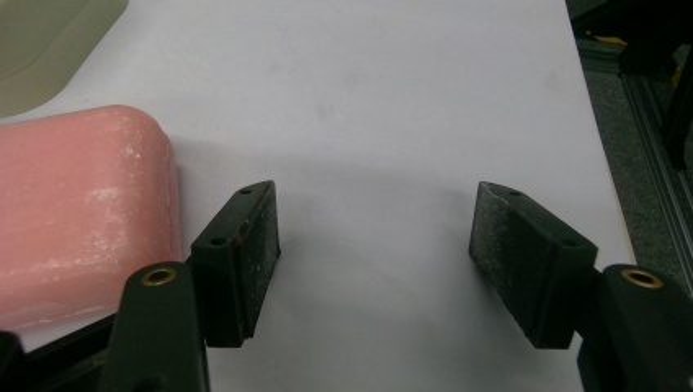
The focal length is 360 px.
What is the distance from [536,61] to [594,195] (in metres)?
0.06

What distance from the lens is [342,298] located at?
0.10 meters

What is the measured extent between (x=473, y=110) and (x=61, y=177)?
0.13 meters

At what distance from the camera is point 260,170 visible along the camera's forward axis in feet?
0.40

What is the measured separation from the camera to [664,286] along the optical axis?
60 mm

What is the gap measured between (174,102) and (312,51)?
0.06 meters

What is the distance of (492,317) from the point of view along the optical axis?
0.10m

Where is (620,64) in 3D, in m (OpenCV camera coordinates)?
(0.799, -0.382, 1.026)

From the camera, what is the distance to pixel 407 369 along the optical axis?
9.3cm

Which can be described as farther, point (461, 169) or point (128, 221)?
point (461, 169)

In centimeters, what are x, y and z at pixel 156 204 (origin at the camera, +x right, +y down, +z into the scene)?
(-4.7, 0.2, 8.8)

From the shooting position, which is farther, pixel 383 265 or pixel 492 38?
pixel 492 38

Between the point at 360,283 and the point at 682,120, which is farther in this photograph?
the point at 682,120

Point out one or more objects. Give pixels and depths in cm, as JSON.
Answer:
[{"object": "pink soap", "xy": [77, 203], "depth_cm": 8.1}, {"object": "soap dish", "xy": [49, 44], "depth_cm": 13.0}]

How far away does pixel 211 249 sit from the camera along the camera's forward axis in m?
0.06

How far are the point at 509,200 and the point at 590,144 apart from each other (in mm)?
74

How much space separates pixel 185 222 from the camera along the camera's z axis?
111 mm

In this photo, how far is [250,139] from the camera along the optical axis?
0.13 meters
